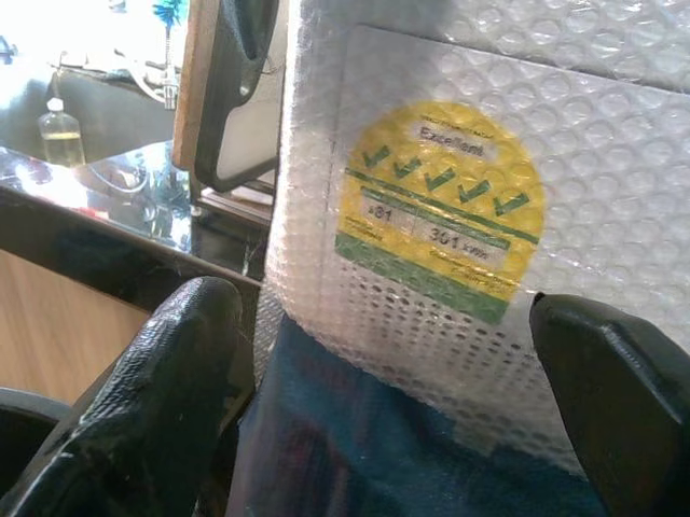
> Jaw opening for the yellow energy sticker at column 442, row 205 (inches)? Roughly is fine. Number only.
3
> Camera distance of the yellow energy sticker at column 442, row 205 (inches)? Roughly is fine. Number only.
7
